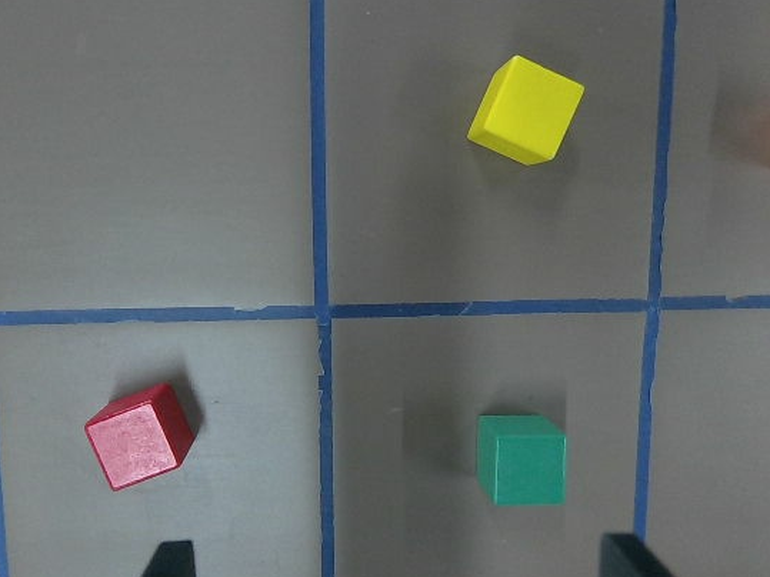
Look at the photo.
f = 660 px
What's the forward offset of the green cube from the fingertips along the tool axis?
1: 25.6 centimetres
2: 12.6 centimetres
1: 25.6 centimetres

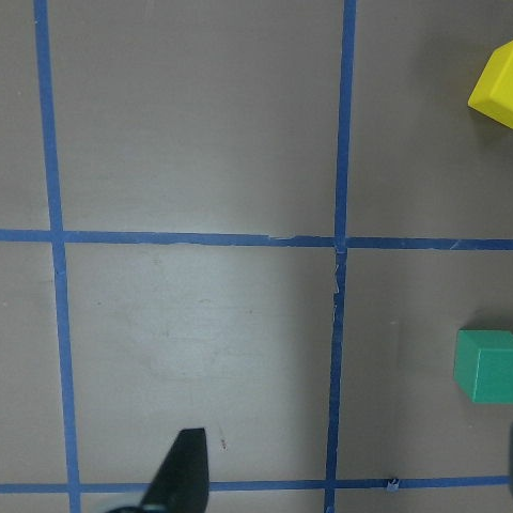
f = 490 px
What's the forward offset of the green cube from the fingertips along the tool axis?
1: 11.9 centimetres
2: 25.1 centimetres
2: 25.1 centimetres

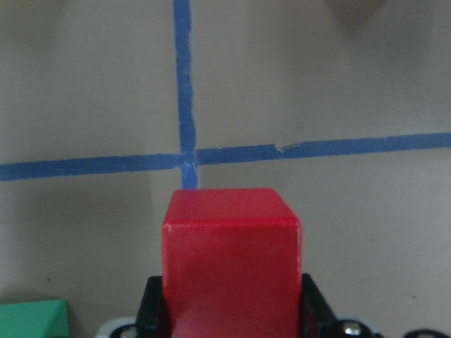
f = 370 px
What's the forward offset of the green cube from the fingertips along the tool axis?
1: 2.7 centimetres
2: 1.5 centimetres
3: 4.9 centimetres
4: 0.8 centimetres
1: 2.7 centimetres

